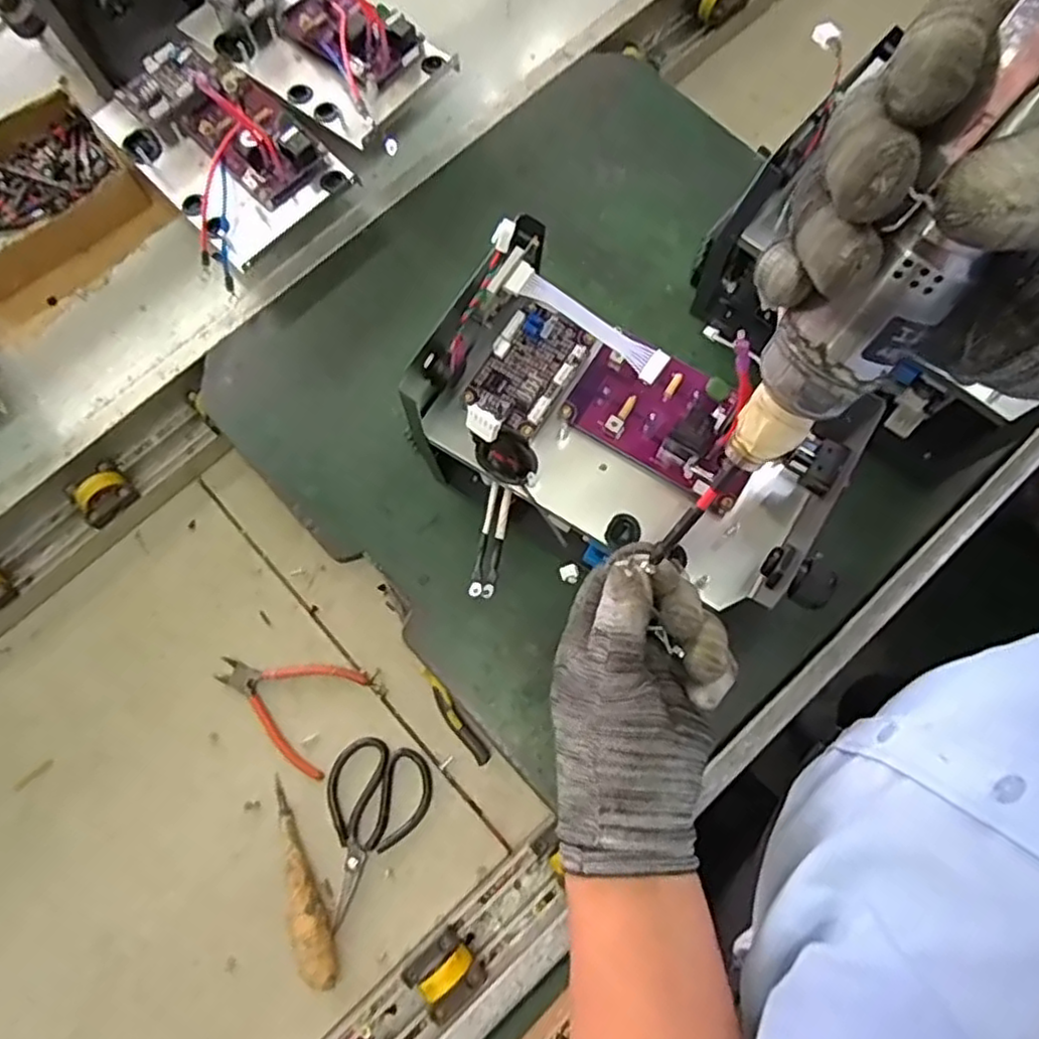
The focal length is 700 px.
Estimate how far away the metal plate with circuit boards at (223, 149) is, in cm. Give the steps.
Opposite edges: (144, 59), (300, 223)
Actual span parallel to the image plane ≈ 22.8 cm
Span in the image = √((300 - 144)² + (223 - 59)²) = 226 px
Depth = focal length · actual span / span in the image = 700 · 22.8 / 226 = 70.6 cm
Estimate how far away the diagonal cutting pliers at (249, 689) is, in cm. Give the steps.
Opposite edges: (216, 676), (373, 684)
Actual span parallel to the image plane ≈ 15.2 cm
Span in the image = √((373 - 216)² + (684 - 676)²) = 157 px
Depth = focal length · actual span / span in the image = 700 · 15.2 / 157 = 67.8 cm
